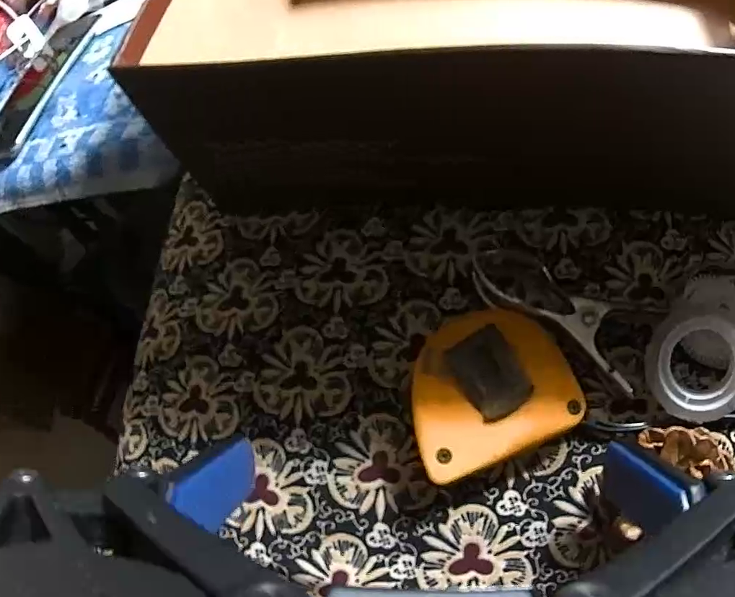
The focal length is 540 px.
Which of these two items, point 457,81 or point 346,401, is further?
point 346,401

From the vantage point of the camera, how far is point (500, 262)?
0.223 m

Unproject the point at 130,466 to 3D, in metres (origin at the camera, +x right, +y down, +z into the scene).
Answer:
(-0.112, 0.076, 0.224)

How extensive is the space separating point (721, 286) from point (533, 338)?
88mm

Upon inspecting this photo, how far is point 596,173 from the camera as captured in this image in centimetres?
19.2

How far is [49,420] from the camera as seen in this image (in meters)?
0.891

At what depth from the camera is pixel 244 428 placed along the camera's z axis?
0.716ft

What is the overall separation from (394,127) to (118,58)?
108mm

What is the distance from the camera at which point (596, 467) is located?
180 mm

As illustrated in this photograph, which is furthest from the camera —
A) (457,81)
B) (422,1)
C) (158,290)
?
(422,1)

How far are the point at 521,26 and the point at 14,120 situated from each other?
0.412 meters

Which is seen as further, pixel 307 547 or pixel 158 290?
pixel 158 290

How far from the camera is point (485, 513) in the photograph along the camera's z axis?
18.6 centimetres

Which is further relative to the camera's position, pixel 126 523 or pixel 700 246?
pixel 700 246

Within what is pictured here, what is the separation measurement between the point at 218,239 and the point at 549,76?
17.8 centimetres

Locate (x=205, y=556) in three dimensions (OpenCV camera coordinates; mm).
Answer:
(-25, 38, 72)

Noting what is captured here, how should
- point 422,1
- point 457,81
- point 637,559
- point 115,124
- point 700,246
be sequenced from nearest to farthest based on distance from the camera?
point 637,559 → point 457,81 → point 700,246 → point 422,1 → point 115,124

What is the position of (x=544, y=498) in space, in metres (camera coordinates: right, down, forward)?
(0.065, 0.075, 0.182)

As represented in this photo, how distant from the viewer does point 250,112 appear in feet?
0.580

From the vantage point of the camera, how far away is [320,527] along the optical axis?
196 mm

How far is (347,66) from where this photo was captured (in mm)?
148

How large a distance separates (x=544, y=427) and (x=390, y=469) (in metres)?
0.061

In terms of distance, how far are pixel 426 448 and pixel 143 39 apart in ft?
0.625
